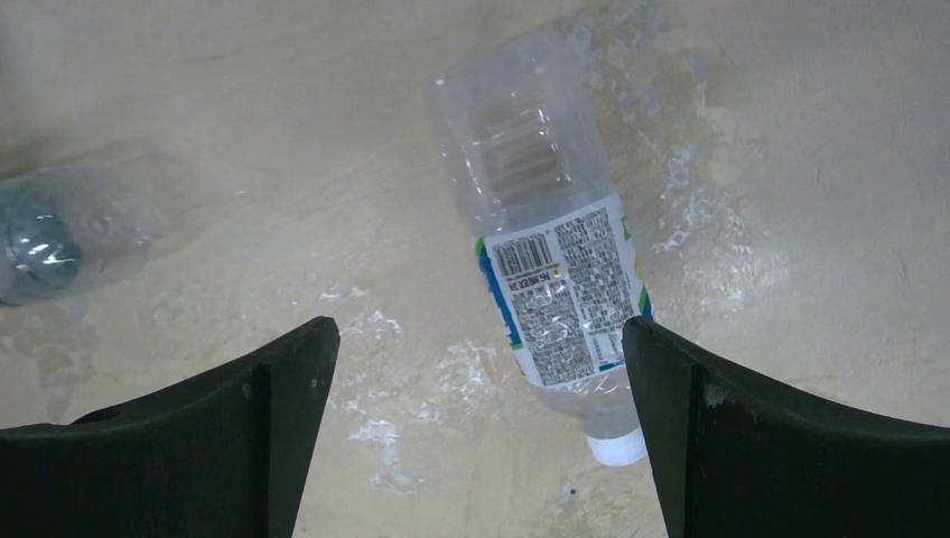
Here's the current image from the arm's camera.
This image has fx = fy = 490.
est. length of the bottle seen at x=539, y=204 ... 8.1 inches
the bottle seen at x=539, y=204 breadth ... 2.3 inches
camera range to the bottle seen at x=539, y=204 ... 7.4 inches
